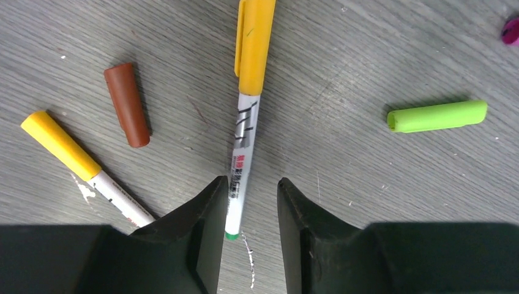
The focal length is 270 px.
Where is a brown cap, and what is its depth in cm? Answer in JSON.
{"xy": [119, 76], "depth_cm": 11.7}
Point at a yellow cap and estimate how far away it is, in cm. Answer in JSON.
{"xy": [40, 125], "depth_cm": 13.0}
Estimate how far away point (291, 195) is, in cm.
10.9
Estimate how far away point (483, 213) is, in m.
0.172
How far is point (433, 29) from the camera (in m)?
0.115
